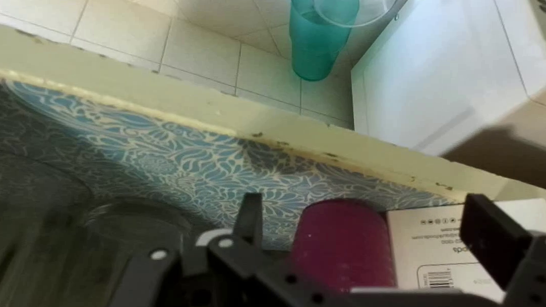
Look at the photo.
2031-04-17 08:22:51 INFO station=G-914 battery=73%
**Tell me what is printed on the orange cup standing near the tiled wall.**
The cup there is teal, not orange.

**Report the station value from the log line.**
G-914

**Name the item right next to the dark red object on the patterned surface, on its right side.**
A white box with a barcode.

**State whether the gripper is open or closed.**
Open.

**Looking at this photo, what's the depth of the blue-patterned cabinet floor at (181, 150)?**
0.185 m.

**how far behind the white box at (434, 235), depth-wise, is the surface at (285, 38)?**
0.355 m.

